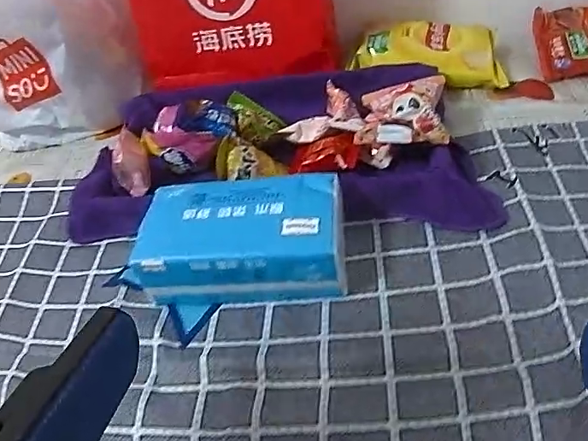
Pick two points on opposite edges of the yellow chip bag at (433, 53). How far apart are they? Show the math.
True span ≈ 16.7 cm
Edge pixels: (359, 47), (497, 59)
Span in pixels = √((497 - 359)² + (59 - 47)²) = 139 px
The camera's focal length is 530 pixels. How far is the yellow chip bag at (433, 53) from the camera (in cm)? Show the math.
Depth = focal length · true span / span in pixels = 530 · 16.7 / 139 = 63.7 cm
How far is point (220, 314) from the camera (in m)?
0.380
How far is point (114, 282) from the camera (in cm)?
41.1
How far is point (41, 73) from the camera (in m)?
0.545
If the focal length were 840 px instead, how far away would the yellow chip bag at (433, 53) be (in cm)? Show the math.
Depth = focal length · true span / span in pixels = 840 · 16.7 / 139 = 100.9 cm
